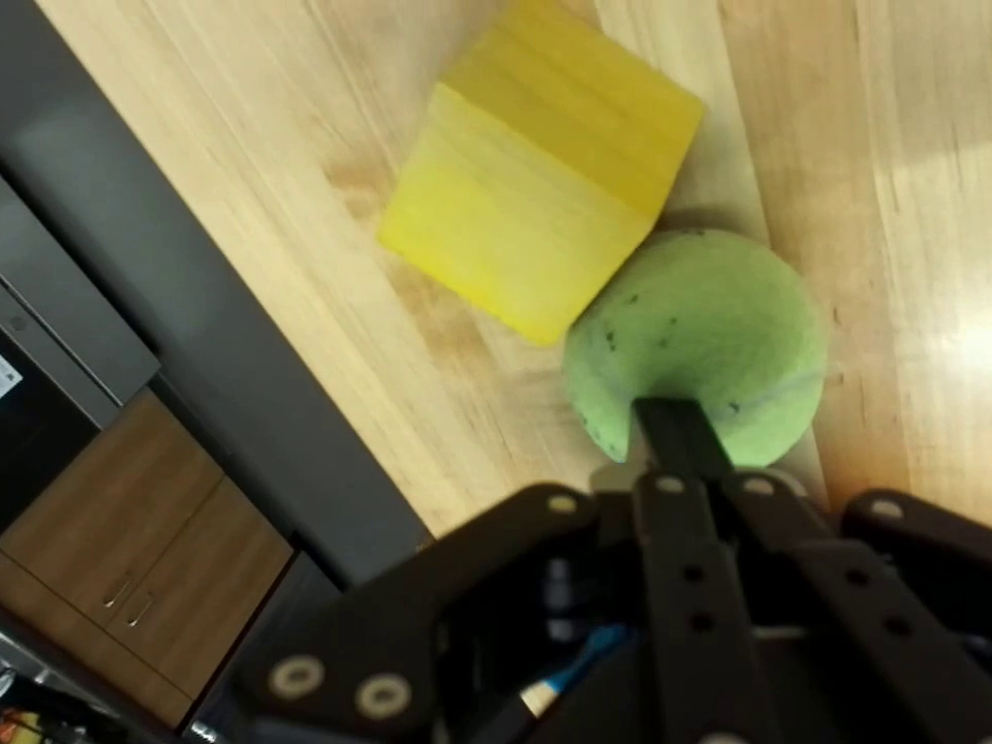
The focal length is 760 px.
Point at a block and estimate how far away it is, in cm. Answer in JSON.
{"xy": [548, 180], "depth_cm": 15.0}
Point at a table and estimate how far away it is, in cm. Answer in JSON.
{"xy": [938, 237], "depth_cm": 18.6}
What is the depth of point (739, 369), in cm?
16.4
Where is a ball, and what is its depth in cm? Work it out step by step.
Position in the image: (716, 319)
Endpoints: (566, 342), (827, 350)
Size in the image = √((827 − 566)² + (350 − 342)²) = 261 px
Physical size ≈ 6.0 cm
Distance = focal length × physical size / size in the image = 760 × 6.0 / 261 = 17.5 cm
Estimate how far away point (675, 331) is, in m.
0.165
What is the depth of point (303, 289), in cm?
29.0
